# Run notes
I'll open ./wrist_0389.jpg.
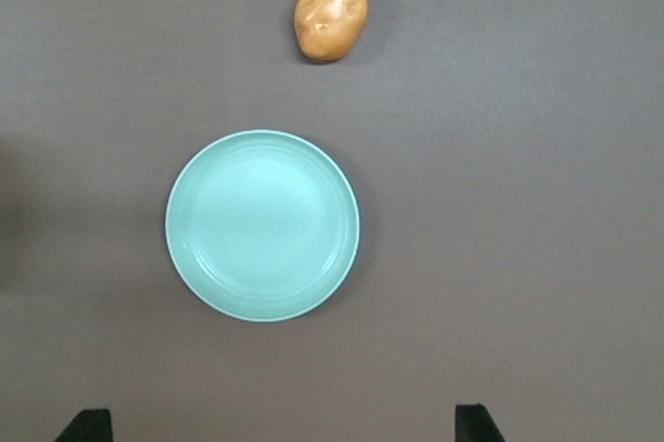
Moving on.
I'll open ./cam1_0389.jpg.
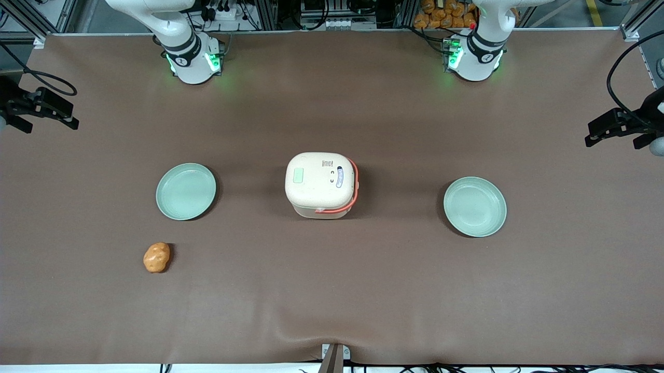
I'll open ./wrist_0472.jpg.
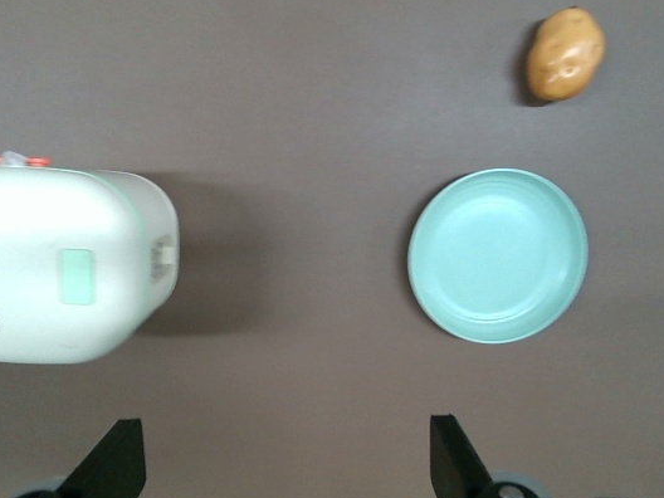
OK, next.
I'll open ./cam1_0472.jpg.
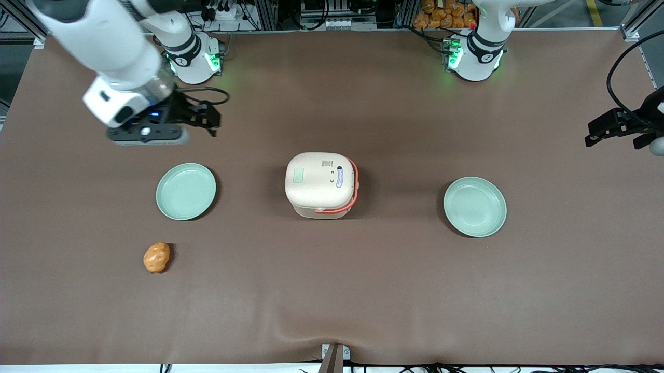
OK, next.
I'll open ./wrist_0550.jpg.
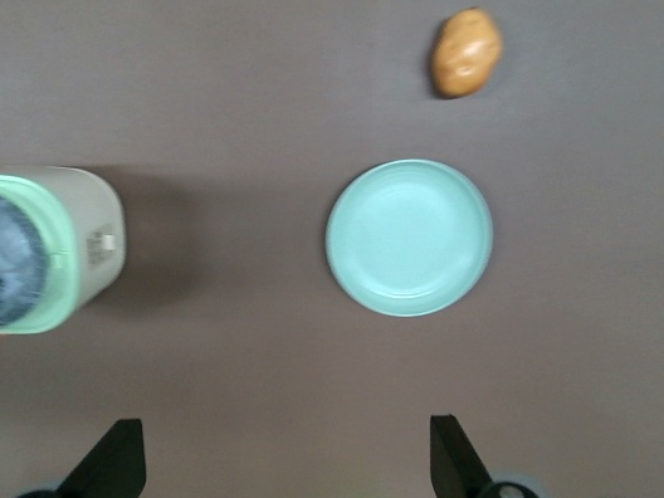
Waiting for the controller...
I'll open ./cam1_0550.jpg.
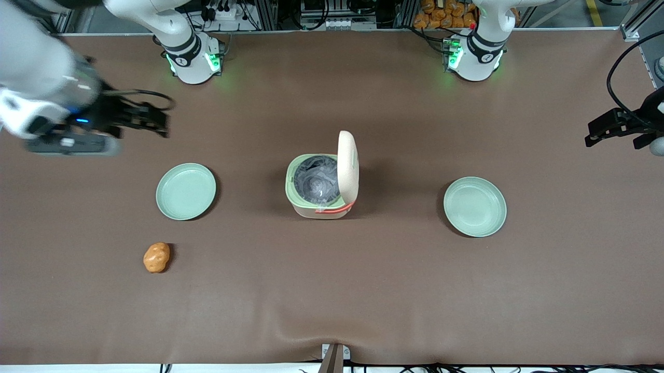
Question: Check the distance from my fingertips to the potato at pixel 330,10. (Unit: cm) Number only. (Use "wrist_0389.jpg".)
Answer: 44.5

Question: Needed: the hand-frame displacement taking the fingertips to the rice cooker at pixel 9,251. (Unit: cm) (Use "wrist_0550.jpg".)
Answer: left: 28.2, up: 1.0, forward: 29.2

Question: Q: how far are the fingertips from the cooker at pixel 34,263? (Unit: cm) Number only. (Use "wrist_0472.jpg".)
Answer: 30.7

